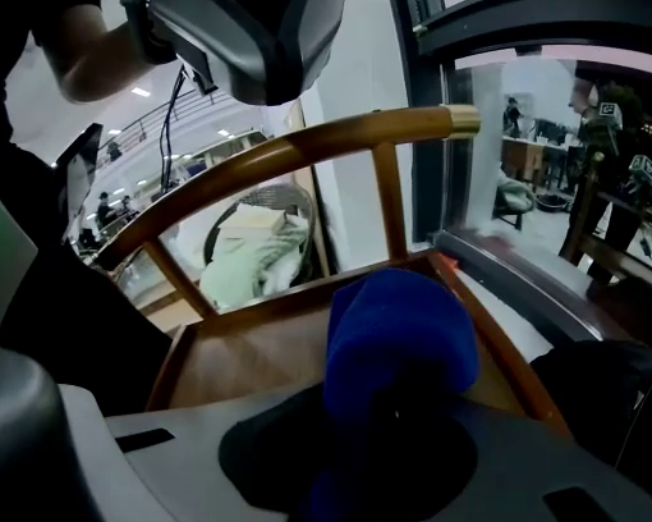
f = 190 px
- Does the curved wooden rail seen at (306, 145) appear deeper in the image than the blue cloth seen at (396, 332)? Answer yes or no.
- yes
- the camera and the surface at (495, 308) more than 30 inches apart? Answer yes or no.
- no
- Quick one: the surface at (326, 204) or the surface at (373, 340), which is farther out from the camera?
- the surface at (326, 204)
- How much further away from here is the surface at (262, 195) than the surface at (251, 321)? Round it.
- ~26 inches
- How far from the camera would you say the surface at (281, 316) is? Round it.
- ~7 inches
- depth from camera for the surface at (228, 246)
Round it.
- ~29 inches
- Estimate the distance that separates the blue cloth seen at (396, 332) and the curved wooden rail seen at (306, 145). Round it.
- ~5 inches
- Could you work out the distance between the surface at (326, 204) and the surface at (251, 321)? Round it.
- ~27 inches
